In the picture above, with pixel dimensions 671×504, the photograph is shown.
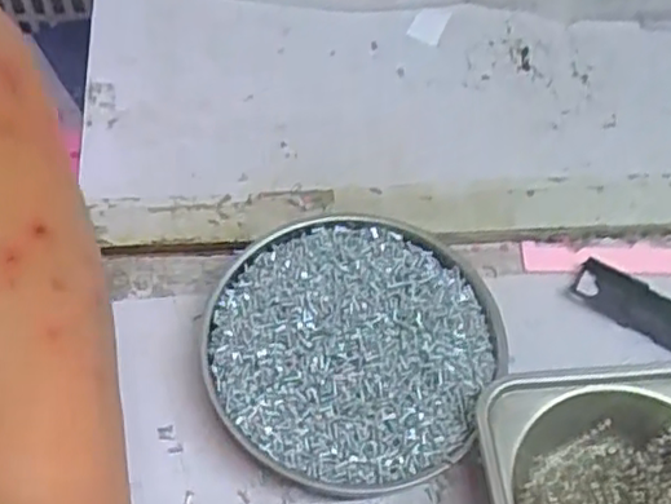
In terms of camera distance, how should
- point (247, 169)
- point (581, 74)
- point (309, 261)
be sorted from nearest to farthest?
point (309, 261), point (247, 169), point (581, 74)

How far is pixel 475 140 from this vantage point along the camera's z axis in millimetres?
459

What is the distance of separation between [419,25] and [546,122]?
0.100 m

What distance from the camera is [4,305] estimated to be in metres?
0.233

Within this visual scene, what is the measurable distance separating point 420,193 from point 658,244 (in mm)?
126

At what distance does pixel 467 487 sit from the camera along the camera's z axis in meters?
0.358

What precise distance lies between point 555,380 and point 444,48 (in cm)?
22.9

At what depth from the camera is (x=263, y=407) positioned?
353 mm

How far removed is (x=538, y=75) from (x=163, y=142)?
219 millimetres

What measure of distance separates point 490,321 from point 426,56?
0.181 m

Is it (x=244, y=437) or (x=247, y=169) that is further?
(x=247, y=169)

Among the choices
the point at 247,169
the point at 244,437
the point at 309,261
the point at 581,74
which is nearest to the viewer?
the point at 244,437

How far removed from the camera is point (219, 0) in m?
0.499

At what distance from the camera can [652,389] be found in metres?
0.350

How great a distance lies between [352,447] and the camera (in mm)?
348

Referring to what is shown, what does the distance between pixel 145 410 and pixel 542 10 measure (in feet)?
1.114

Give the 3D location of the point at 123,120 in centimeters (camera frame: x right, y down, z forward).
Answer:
(-11.5, -7.1, 44.4)

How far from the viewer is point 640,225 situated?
0.434 m

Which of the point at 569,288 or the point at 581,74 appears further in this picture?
the point at 581,74

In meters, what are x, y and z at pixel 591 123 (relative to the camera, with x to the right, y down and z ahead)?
(0.143, -0.072, 0.467)

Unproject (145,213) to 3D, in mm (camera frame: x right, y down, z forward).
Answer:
(-97, -19, 416)

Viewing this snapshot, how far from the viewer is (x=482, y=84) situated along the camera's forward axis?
482 millimetres

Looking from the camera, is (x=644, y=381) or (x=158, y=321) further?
(x=158, y=321)
